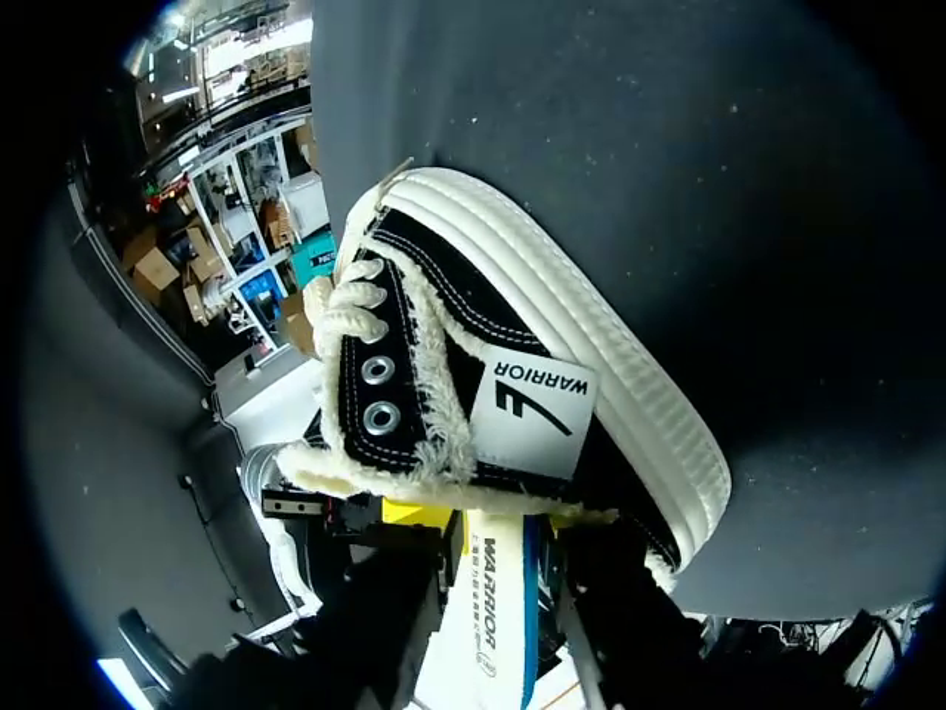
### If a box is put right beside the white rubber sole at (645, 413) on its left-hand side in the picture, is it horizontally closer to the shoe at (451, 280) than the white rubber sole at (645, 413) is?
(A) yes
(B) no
(A)

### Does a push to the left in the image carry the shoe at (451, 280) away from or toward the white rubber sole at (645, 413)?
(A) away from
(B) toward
(A)

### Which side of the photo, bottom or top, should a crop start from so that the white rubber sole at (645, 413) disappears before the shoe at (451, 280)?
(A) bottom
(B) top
(A)

